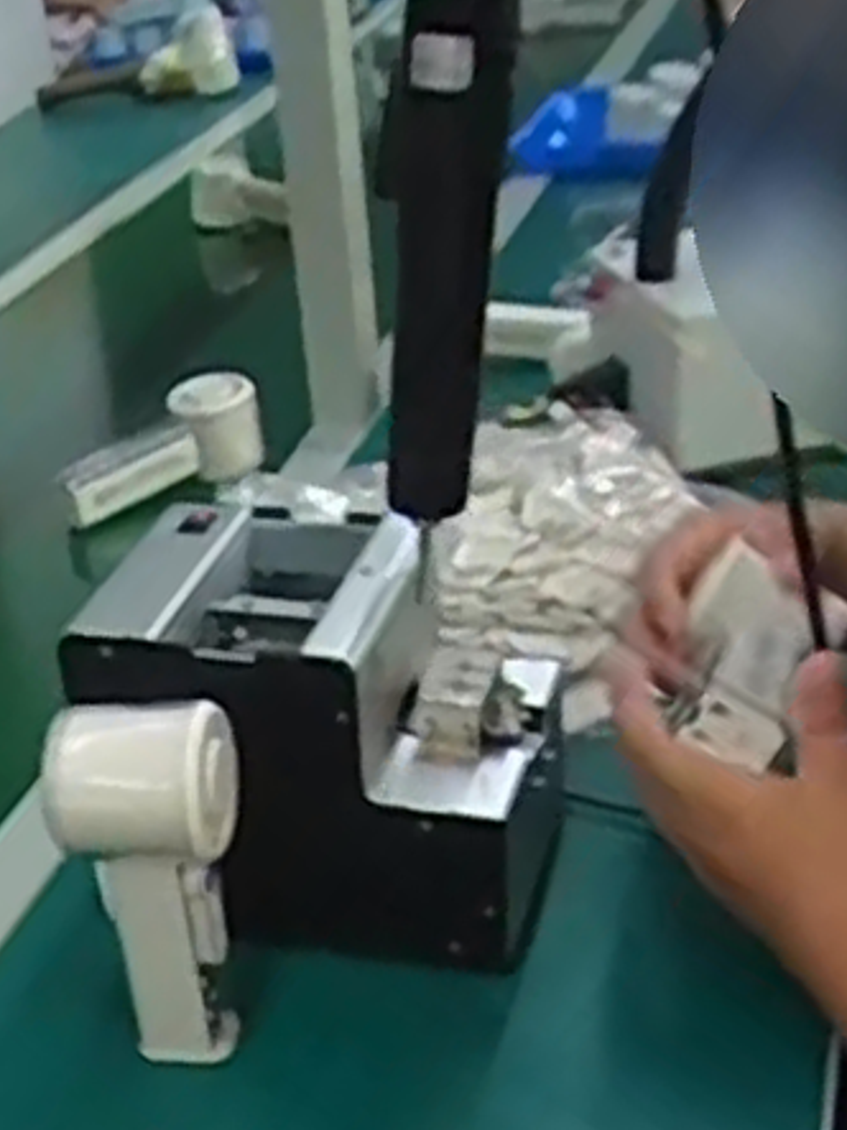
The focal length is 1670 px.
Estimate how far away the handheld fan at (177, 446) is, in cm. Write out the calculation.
Opposite edges: (62, 477), (260, 415)
True span ≈ 13.8 cm
Span in the image = √((260 - 62)² + (477 - 415)²) = 207 px
Distance from the camera = focal length × true span / span in the image = 1670 × 13.8 / 207 = 111.3 cm
